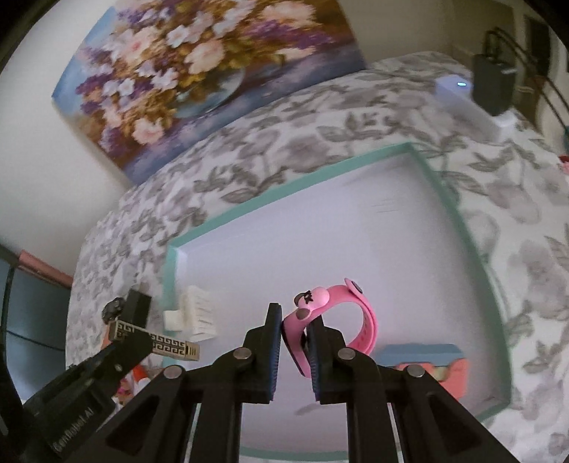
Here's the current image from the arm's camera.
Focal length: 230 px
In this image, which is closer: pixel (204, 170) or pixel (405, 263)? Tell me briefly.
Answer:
The closer one is pixel (405, 263).
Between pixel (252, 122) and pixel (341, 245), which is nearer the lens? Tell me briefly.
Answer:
Pixel (341, 245) sits closer.
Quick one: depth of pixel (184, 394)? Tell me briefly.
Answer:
Somewhere near 5.6 cm.
